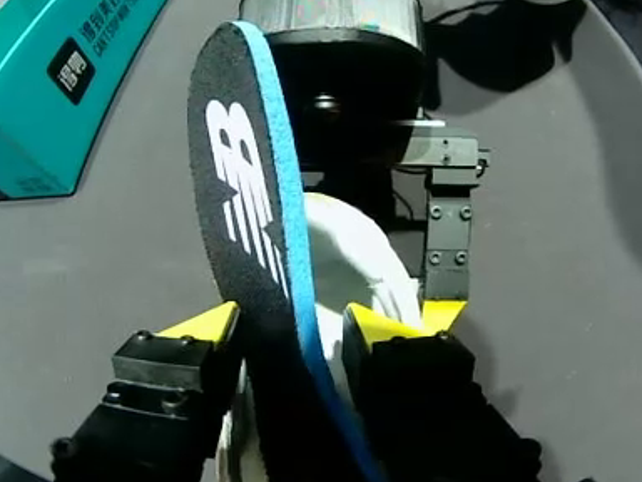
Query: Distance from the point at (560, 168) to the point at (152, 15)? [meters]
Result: 0.520 meters
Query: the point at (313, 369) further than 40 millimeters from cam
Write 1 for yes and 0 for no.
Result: 1
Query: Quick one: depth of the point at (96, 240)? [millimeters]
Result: 262 millimeters
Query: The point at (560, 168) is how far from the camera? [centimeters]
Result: 21.8 centimeters
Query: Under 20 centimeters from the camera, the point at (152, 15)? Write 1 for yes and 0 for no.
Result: 0
